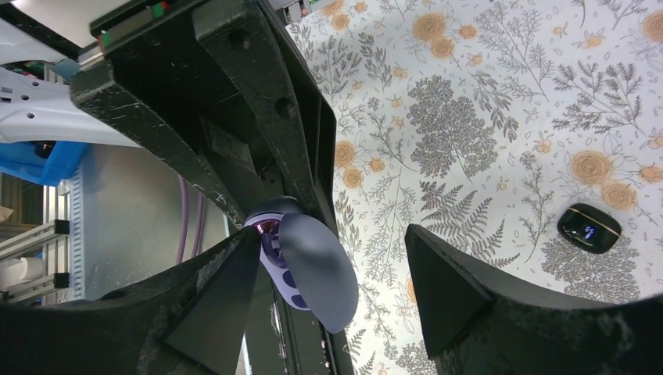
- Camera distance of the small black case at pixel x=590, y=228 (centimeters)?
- 35.2 cm or so.
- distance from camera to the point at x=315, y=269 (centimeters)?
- Approximately 13.7 cm.
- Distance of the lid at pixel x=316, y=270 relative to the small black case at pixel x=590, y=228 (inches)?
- Just about 13.8 in.
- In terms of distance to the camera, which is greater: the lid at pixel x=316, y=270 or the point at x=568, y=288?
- The point at x=568, y=288, by depth.
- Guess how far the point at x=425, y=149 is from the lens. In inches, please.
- Looks like 17.8 in.
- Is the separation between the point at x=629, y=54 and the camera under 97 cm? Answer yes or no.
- yes
